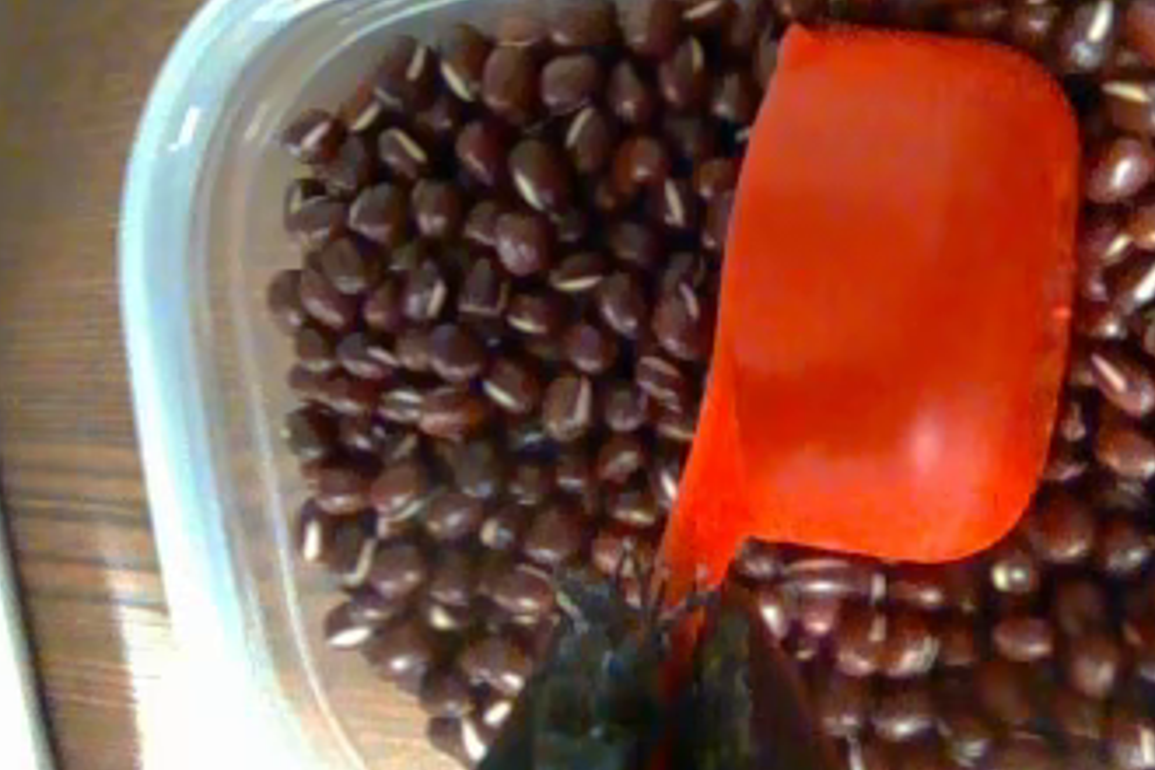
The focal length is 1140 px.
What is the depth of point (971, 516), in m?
0.106
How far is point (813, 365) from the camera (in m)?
0.104
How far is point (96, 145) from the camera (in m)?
0.236
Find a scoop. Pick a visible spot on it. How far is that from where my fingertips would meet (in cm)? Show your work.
Where the fingertips would meet: pixel (680, 642), depth ≈ 9.5 cm
Scoop: pixel (897, 246), depth ≈ 10.3 cm
Ahead = object depth − fingertip depth = 10.3 − 9.5 = 0.8 cm
Right of the fingertips ≈ 2.0 cm
Down from the fingertips ≈ -3.3 cm
Distance = √(ahead² + right² + down²) = √(0.8² + 2.0² + (-3.3)²) = 3.9 cm
